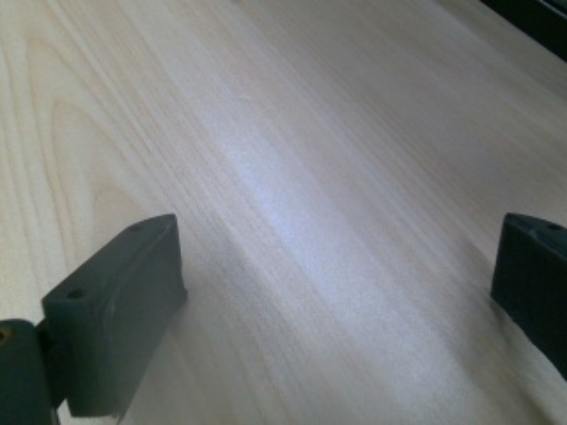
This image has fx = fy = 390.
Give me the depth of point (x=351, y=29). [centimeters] 15.1
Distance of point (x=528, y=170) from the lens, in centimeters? 11.5
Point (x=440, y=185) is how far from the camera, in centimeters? 11.4
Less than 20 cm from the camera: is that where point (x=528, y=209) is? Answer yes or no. yes
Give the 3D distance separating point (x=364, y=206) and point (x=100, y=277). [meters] 0.074
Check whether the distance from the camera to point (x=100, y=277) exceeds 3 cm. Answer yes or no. yes
